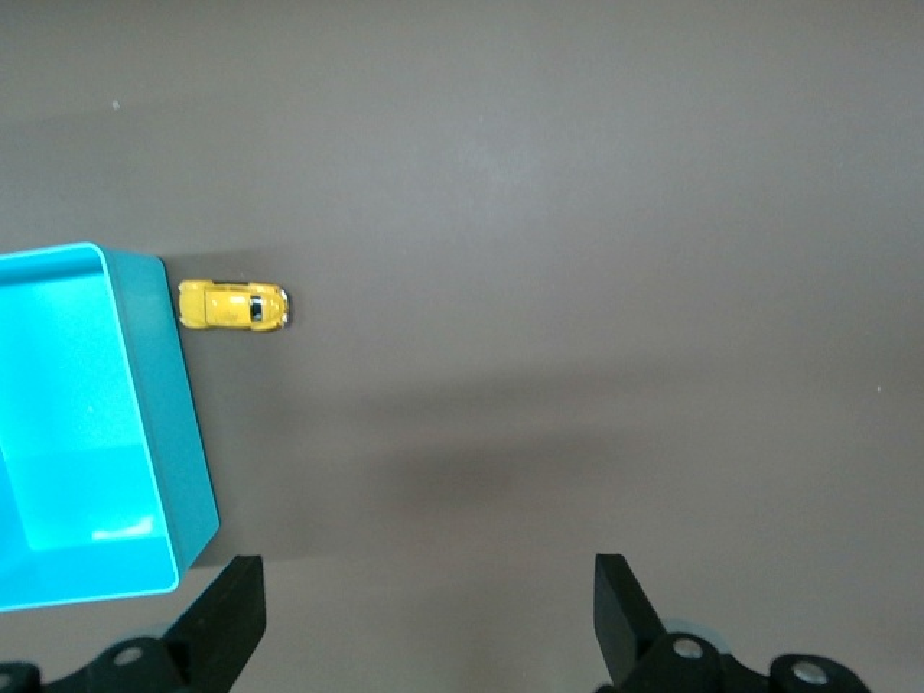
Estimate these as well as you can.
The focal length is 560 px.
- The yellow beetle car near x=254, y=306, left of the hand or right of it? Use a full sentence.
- Relative to the end effector, the yellow beetle car near x=254, y=306 falls on the left.
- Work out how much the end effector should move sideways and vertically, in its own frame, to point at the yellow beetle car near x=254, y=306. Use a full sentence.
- The alignment correction needed for the yellow beetle car near x=254, y=306 in the end effector's frame is 196 millimetres left and 73 millimetres up.
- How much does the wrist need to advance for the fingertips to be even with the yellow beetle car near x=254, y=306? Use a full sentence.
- Counting only the direction the gripper points, the yellow beetle car near x=254, y=306 is ahead of the jaw tips by 387 millimetres.
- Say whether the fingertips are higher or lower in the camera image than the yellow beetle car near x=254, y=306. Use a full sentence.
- The fingertips are lower in the camera image.
